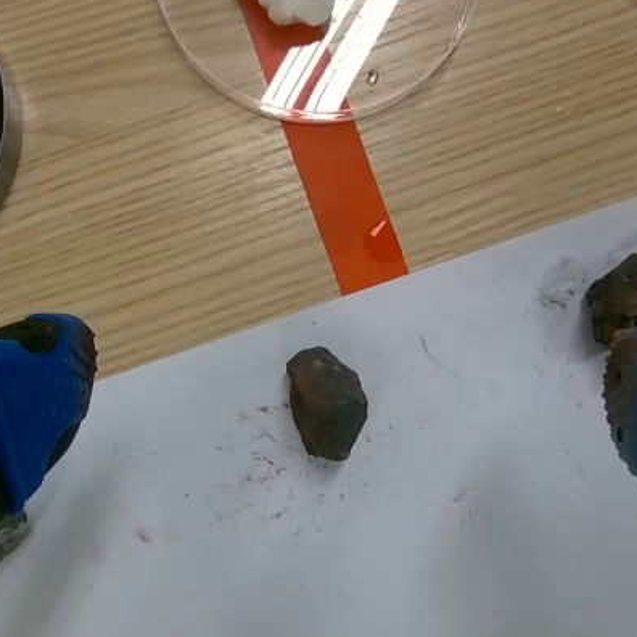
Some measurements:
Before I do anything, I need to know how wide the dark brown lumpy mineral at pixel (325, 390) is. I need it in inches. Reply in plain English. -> The true width of the dark brown lumpy mineral at pixel (325, 390) is 0.8 inches.
